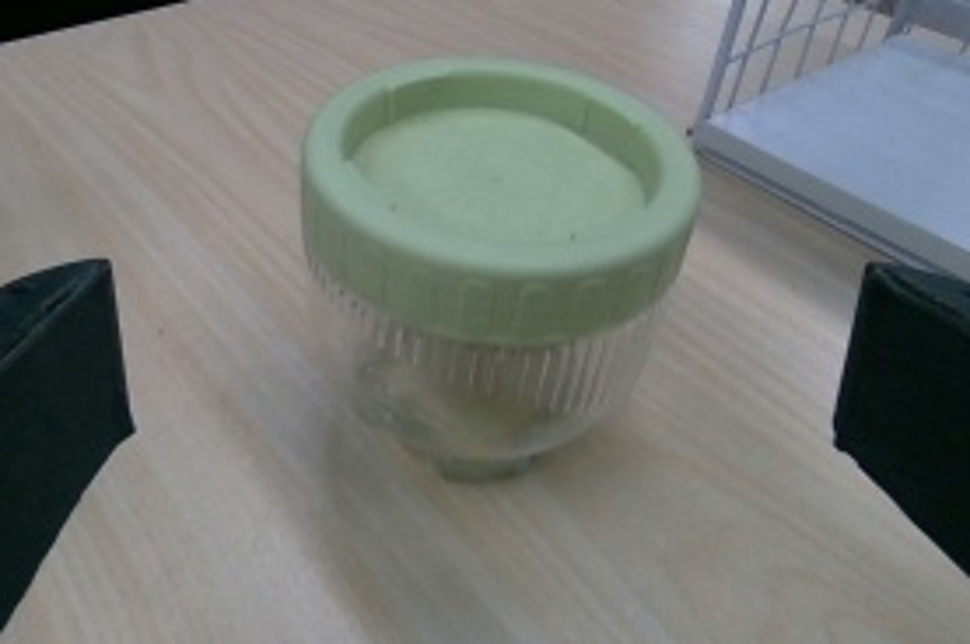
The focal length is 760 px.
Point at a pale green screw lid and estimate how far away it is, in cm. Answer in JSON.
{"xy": [499, 180], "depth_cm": 16.2}
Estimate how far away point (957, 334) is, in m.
0.071
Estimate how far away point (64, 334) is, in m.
0.073
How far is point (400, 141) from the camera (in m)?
0.169
